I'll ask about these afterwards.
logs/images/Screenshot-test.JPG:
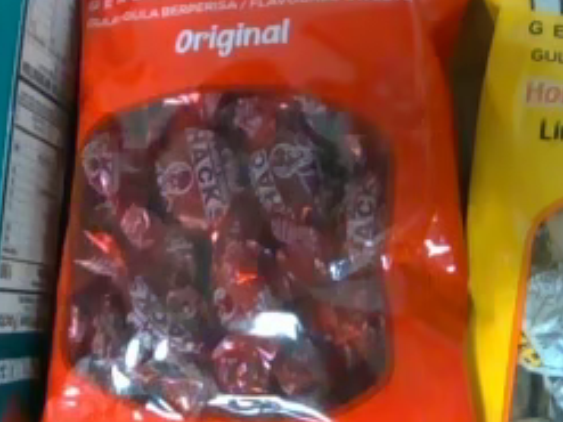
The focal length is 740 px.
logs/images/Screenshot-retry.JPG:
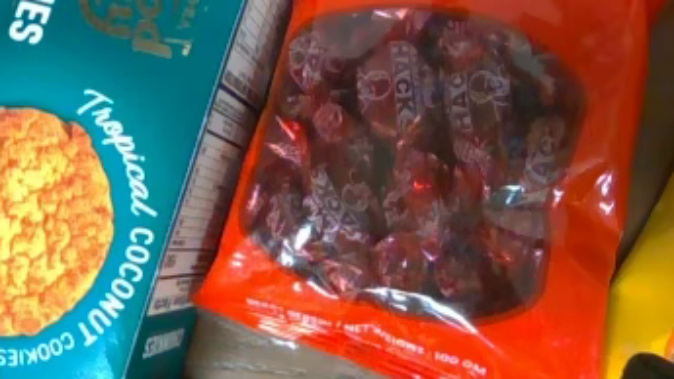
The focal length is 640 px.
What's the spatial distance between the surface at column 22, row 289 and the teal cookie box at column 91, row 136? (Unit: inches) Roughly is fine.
2 inches.
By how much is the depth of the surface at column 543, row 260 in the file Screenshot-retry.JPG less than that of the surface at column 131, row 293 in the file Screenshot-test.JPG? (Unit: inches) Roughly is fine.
1 inch.
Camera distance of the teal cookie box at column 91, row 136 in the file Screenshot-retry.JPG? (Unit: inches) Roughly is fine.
6 inches.
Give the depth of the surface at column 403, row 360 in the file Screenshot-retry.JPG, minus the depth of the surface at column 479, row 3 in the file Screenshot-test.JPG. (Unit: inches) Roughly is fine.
-1 inch.
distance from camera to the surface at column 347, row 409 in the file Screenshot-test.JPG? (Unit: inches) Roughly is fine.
7 inches.
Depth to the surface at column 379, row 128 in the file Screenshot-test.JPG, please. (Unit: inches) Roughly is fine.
7 inches.
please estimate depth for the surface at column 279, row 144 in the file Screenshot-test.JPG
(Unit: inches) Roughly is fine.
7 inches.
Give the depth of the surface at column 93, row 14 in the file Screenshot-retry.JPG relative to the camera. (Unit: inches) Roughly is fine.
7 inches.
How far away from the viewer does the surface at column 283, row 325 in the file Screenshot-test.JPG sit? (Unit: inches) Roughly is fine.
7 inches.
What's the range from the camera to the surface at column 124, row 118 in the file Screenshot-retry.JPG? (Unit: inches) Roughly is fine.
6 inches.
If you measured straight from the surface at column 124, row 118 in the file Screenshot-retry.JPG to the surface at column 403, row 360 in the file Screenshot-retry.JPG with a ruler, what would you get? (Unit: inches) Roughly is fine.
4 inches.
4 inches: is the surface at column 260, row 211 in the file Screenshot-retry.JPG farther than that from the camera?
Yes.
